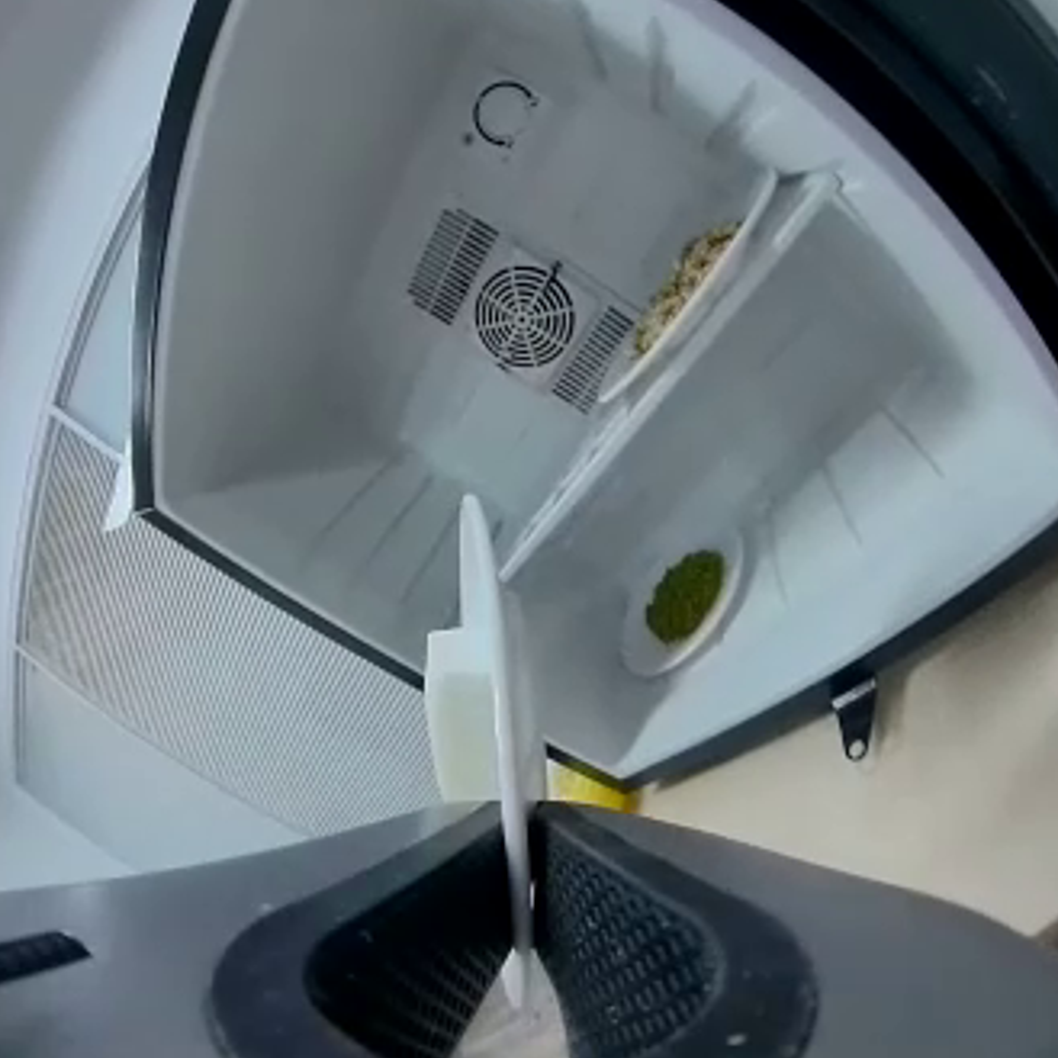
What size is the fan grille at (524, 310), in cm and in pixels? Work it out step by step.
Actual size ≈ 8.1 cm
Opposite edges: (524, 265), (524, 368)
Apparent size = 368 − 265 = 103 px
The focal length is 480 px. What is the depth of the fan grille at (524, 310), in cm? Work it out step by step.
Depth = focal length × actual size ÷ apparent size = 480 × 8.1 ÷ 103 = 37.7 cm
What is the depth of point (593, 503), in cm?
46.0
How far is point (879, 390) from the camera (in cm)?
29.7
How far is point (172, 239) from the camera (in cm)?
17.4
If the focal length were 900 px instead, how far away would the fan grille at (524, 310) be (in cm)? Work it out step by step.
Depth = focal length × actual size ÷ apparent size = 900 × 8.1 ÷ 103 = 70.8 cm
